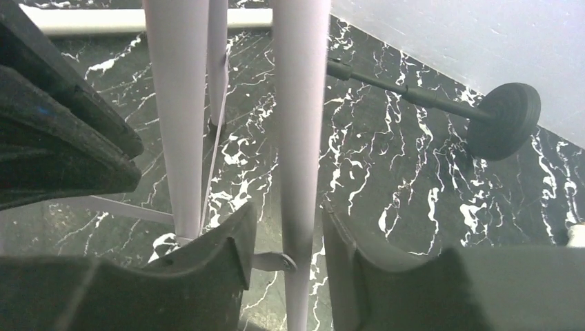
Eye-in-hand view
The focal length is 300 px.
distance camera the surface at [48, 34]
About 33.6 cm.
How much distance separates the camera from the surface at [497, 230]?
It's roughly 38.0 cm from the lens.
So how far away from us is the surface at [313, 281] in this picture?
Roughly 28.1 cm from the viewpoint.
